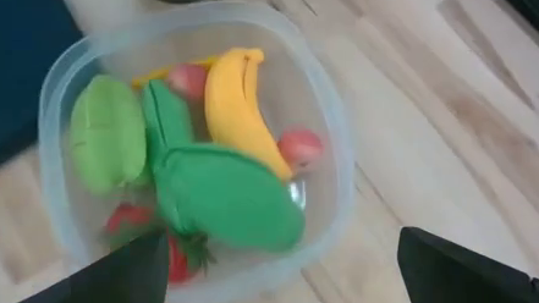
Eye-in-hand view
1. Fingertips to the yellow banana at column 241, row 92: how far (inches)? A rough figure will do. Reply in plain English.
6 inches from the fingertips.
